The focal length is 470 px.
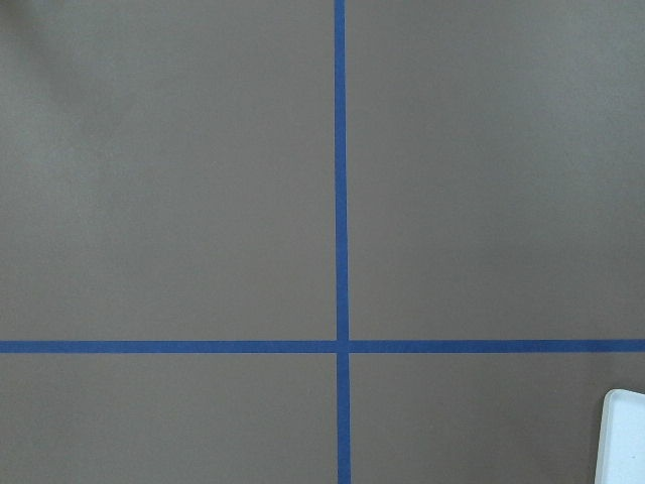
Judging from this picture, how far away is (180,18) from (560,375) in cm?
46.3

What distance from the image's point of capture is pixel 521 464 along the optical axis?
35.7 centimetres

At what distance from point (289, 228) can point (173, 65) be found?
0.19m

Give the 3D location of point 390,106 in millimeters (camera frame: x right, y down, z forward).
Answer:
(61, -125, 425)

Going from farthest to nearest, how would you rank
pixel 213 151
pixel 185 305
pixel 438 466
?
pixel 213 151, pixel 185 305, pixel 438 466

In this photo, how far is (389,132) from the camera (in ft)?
1.38

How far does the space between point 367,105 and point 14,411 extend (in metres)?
0.39

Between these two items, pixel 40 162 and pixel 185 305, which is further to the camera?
pixel 40 162

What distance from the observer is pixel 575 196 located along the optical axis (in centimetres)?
40.3

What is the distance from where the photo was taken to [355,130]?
16.55 inches

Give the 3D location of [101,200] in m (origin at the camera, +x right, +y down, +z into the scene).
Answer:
(-0.194, -0.039, 0.411)

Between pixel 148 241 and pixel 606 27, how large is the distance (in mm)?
464

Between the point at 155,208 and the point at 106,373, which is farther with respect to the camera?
the point at 155,208

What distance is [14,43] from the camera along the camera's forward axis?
0.45 meters

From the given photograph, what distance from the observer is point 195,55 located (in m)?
0.44

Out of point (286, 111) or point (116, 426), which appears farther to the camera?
point (286, 111)

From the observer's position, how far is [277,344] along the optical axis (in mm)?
381

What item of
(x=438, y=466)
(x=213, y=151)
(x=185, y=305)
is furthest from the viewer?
(x=213, y=151)

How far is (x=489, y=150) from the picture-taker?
41.4 cm

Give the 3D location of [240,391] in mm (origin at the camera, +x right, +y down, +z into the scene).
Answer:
(-66, 117, 373)

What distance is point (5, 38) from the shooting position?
448 mm

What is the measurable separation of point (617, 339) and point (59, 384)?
1.478 ft

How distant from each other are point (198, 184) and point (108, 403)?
0.19 metres
